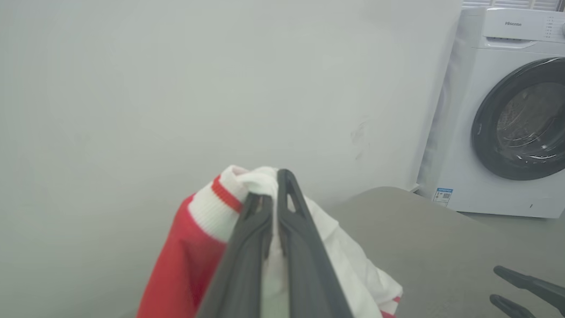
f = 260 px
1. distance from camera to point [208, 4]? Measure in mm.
465 mm from the camera.
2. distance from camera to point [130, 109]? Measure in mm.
450 mm from the camera.
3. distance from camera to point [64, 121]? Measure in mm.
402 mm from the camera.
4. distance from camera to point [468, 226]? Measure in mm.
630 mm from the camera.
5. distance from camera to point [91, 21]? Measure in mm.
383 mm from the camera.
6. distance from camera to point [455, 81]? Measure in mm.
1075 mm from the camera.
